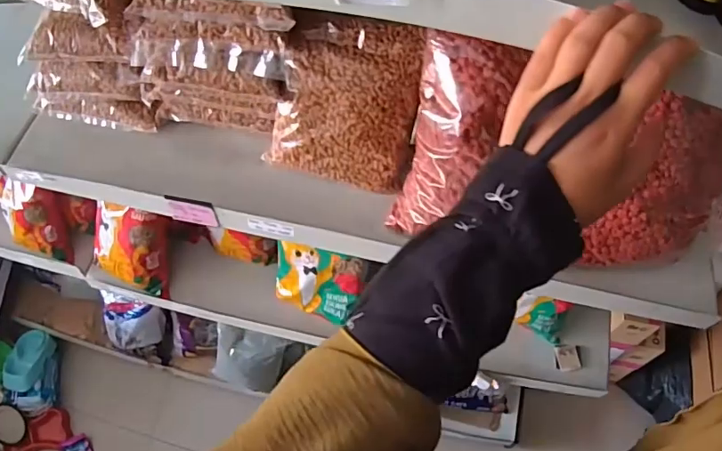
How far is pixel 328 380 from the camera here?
0.959 feet

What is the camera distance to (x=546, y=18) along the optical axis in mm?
278

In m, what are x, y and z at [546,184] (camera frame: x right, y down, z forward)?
(0.098, -0.022, 0.280)

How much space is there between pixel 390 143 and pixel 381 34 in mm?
111

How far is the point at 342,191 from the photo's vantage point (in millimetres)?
569

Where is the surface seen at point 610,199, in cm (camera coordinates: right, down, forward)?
(14.1, -1.6, 29.1)

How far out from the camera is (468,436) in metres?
1.236

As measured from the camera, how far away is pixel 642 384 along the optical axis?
4.285 ft

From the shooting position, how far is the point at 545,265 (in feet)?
0.936

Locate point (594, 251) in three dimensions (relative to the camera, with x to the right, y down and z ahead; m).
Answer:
(0.231, 0.024, 0.511)

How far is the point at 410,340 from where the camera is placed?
0.961 feet

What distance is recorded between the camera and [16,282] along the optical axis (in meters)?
1.306

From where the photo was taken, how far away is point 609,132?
268mm
